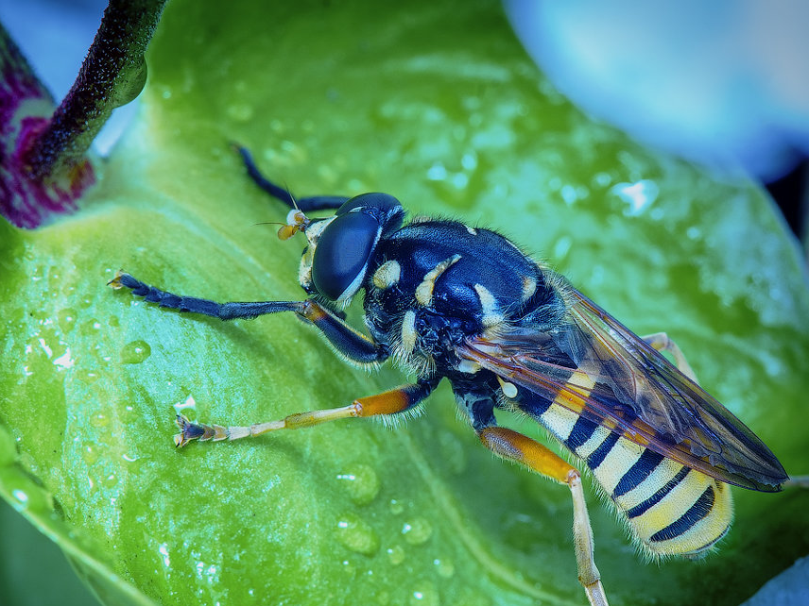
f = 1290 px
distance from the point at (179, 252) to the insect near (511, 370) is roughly one centimetre
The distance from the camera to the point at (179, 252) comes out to three centimetres.
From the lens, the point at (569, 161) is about four centimetres away.
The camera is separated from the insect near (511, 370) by four centimetres.
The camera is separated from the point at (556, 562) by four centimetres.
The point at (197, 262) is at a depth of three centimetres.
